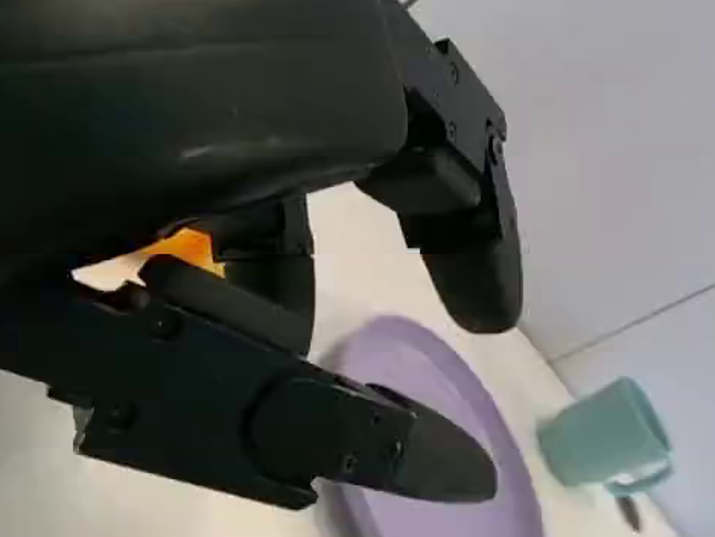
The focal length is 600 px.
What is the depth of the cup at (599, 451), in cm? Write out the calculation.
Real span ≈ 11.1 cm
Opposite edges: (555, 476), (659, 419)
Apparent span = √((659 - 555)² + (476 - 419)²) = 119 px
Distance from the camera = focal length × real span / apparent span = 600 × 11.1 / 119 = 56.0 cm
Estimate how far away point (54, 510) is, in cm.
19.6
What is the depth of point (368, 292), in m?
0.44
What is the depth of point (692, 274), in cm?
58.7
